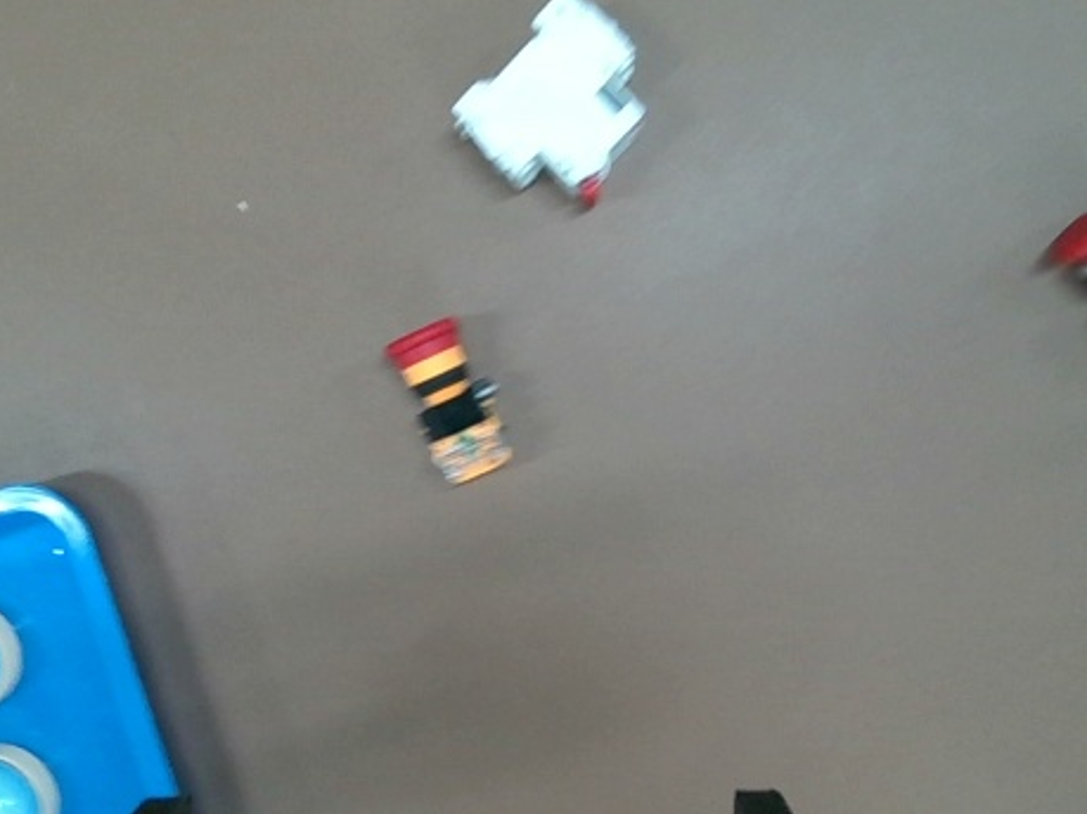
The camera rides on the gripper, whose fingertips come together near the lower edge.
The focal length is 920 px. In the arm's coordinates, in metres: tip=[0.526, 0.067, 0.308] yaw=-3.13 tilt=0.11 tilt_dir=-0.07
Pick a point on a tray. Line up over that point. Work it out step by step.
Tray: pixel (114, 711)
Spot straight below the gripper: (566, 527)
Offset right in the picture ≈ -0.252 m
Offset up in the picture ≈ -0.103 m
Picture right, in the arm's axes = (cos(yaw), sin(yaw)) = (cos(-3.13), sin(-3.13)) = (-1.000, -0.012)
Picture up, in the arm's axes = (-sin(yaw), cos(yaw)) = (0.012, -1.000)
Move = offset right × picture right + offset up × picture up = -0.252 × (-1.000, -0.012) + (-0.103) × (0.012, -1.000) = (0.251, 0.106) m
New position = tip + move = (0.526, 0.067) + (0.251, 0.106) = (0.777, 0.173) m
Length of the move = √(0.251² + 0.106²) = 0.272 m
Already lined up (within 0.02 m)? 0.272 ≥ 0.02, so no
